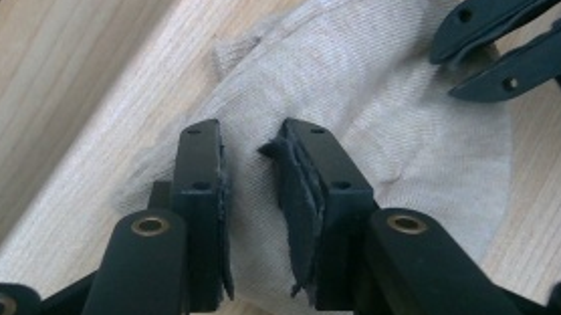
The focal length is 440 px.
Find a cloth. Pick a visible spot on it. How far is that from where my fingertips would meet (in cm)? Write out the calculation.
Where the fingertips would meet: pixel (239, 146), depth ≈ 10.8 cm
Cloth: pixel (327, 67), depth ≈ 9.4 cm
Forward = object depth − fingertip depth = 9.4 − 10.8 = -1.4 cm
Right of the fingertips ≈ 1.8 cm
Down from the fingertips ≈ -1.6 cm
Straight-line distance = √(forward² + right² + down²) = √((-1.4)² + 1.8² + (-1.6)²) = 2.8 cm
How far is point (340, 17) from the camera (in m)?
0.10
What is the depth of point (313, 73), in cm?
9.4
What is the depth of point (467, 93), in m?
0.10
